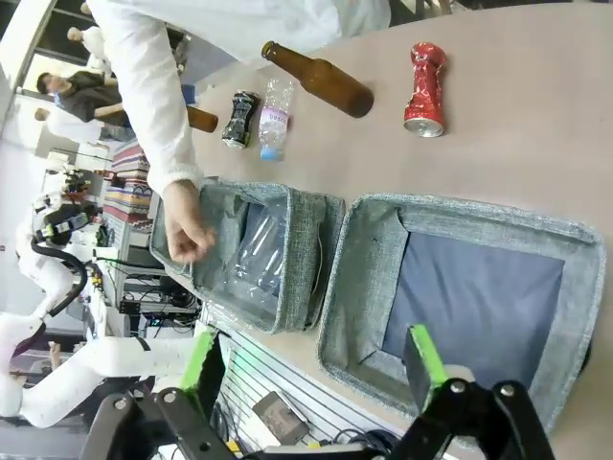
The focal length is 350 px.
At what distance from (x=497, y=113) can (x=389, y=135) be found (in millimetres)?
167

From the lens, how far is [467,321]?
357 millimetres

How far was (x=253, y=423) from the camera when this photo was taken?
2.421 ft

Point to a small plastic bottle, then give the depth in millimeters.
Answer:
(275, 119), 643 millimeters

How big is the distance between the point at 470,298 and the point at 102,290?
281.2cm

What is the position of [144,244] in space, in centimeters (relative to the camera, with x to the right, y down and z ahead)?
(-124.2, 6.2, 242.8)

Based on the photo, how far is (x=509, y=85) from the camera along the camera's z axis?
13.86 inches

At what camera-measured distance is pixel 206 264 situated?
2.298 ft

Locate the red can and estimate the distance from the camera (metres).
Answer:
(423, 88), 0.400 metres

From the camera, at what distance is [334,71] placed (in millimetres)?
452

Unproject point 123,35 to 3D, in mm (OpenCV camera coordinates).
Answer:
(-343, -373, 502)

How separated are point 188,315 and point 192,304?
10.7 cm

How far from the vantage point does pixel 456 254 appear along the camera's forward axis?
1.241 feet

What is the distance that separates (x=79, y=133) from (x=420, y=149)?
5030 mm

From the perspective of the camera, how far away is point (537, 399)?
0.28 meters

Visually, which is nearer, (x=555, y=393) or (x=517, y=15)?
(x=555, y=393)

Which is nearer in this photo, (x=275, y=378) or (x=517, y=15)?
(x=517, y=15)

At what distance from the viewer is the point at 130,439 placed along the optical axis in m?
0.08

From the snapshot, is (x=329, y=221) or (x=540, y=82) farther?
(x=329, y=221)
